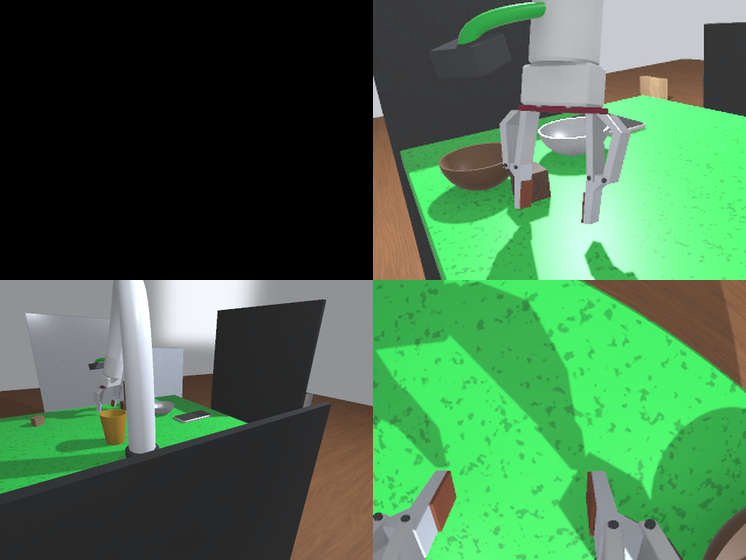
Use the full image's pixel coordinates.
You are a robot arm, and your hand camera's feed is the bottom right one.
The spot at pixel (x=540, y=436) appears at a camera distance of 16.6 cm.
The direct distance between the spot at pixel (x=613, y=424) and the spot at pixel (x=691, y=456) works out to 5.2 cm.
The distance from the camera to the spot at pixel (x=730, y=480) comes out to 16.6 cm.
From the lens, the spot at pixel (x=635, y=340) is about 16.0 cm away.
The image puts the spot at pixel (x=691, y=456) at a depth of 16.6 cm.
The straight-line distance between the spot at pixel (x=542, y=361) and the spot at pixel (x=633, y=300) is 81.5 cm.
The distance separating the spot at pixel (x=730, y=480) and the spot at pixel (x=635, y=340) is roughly 10.5 cm.
